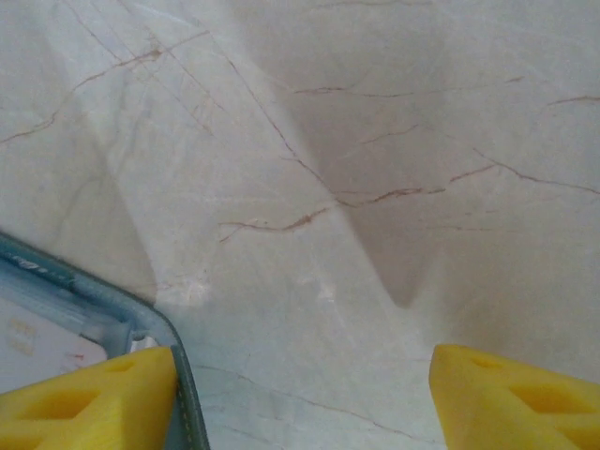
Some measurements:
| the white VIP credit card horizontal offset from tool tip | left: 8.8 centimetres |
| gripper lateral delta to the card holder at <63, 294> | left: 7.5 centimetres |
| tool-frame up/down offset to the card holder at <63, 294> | up: 0.2 centimetres |
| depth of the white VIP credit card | 12.3 centimetres |
